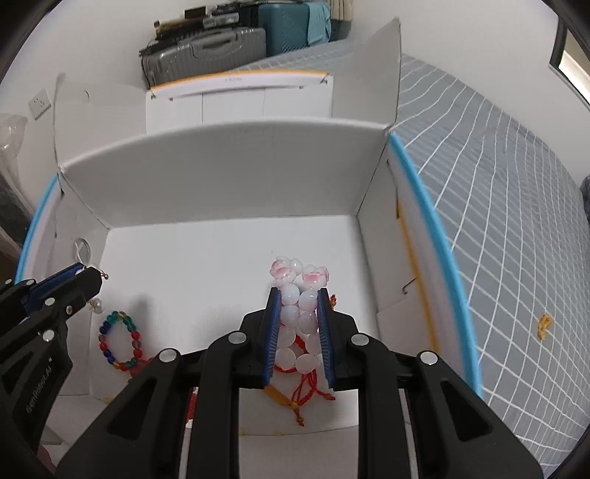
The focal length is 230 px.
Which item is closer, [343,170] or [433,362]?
[433,362]

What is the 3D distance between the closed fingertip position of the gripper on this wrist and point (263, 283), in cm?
8.8

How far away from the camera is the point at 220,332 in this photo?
7.21 inches

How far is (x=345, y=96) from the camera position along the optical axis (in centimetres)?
27.0

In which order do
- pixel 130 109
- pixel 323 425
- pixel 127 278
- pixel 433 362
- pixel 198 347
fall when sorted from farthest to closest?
pixel 130 109 → pixel 127 278 → pixel 198 347 → pixel 323 425 → pixel 433 362

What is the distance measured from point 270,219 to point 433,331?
0.191 m

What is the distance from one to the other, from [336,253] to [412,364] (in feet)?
0.546

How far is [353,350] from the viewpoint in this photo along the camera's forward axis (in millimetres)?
72

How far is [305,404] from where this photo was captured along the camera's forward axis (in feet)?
0.515

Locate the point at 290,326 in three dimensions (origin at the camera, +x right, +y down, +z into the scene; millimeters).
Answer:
(-6, 44, 111)

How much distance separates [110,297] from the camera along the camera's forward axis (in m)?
0.184

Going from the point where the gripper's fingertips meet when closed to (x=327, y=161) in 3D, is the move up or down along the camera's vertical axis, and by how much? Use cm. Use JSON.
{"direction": "up", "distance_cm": 10.3}

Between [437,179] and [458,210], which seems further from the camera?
[437,179]

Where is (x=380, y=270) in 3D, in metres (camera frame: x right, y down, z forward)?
(0.072, 0.027, 0.194)

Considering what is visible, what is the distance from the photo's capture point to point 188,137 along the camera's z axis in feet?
0.479

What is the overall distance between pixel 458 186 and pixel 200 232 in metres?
0.408

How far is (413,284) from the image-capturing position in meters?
0.138

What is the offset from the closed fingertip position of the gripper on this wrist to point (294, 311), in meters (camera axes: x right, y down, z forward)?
(-0.004, 0.000, -0.016)

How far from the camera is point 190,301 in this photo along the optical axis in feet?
0.637

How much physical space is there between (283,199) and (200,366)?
179 millimetres

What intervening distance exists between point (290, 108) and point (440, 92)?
25.45 inches

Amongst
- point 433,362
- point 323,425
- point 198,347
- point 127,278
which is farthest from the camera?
point 127,278

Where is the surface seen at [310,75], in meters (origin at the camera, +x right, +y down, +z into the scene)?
(0.016, -0.282, 0.313)

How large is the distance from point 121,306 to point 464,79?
4.185ft

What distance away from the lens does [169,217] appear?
22.5 cm

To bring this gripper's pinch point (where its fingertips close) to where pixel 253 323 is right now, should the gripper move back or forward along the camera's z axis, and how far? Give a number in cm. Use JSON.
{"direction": "back", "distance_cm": 4.1}

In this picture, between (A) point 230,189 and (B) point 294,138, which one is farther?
(A) point 230,189
